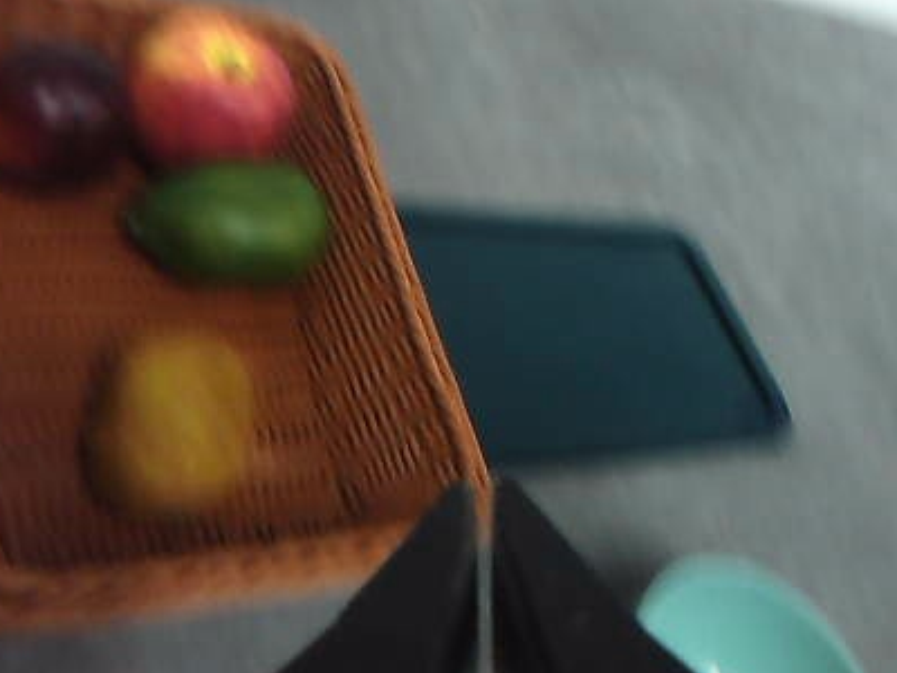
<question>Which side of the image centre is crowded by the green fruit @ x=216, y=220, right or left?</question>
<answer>left</answer>
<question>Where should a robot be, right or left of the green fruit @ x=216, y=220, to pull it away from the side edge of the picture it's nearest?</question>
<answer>right</answer>
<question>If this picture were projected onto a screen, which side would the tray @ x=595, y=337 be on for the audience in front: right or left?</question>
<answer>right</answer>
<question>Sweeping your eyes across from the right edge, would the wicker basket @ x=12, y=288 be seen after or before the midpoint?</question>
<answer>after</answer>
